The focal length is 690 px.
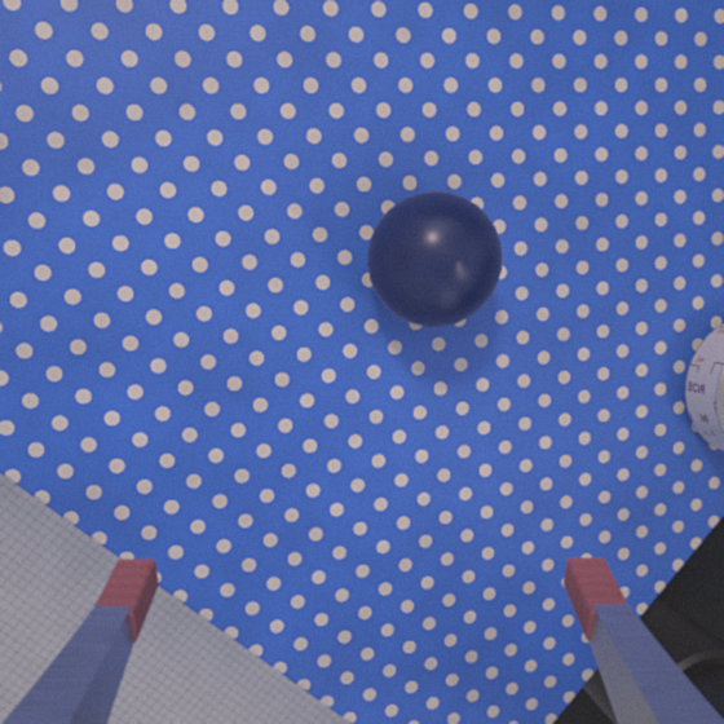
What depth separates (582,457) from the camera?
411 mm

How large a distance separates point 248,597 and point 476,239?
0.23 metres

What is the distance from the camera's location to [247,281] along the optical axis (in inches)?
14.15

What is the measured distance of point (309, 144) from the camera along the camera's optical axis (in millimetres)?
358

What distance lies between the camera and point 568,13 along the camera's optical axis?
377 mm

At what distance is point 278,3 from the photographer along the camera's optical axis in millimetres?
347

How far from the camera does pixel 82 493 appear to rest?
355 mm

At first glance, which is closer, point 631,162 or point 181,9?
point 181,9

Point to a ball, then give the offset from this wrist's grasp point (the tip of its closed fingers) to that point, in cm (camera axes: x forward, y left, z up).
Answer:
(435, 259), offset (16.7, -3.3, 9.0)

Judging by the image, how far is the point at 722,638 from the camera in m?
0.67

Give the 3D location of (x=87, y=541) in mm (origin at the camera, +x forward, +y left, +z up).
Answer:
(1217, 484, -315)

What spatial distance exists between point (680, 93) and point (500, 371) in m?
0.19

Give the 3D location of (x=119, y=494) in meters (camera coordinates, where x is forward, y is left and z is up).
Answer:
(0.359, 0.126, -0.069)

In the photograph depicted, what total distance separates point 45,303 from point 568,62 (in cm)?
30.4

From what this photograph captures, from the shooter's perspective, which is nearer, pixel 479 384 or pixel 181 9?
pixel 181 9

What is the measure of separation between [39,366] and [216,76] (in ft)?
0.56

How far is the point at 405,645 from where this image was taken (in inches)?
15.83
